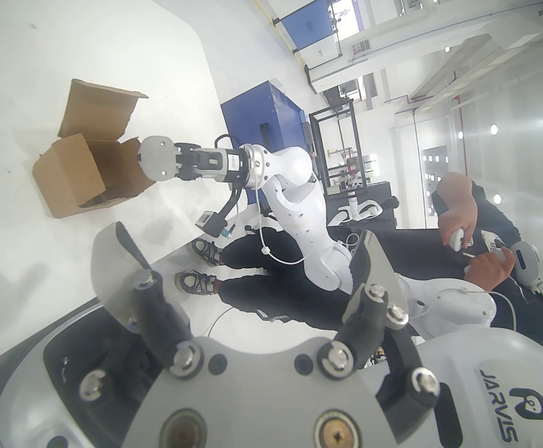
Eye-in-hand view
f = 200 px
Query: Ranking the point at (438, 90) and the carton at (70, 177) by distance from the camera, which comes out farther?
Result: The point at (438, 90).
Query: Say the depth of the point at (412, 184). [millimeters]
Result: 5993 mm.
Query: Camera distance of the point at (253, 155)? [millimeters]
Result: 336 mm.
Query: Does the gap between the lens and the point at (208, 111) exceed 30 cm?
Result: Yep.
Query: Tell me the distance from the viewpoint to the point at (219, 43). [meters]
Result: 2.05 m.
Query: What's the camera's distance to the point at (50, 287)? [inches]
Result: 10 in.
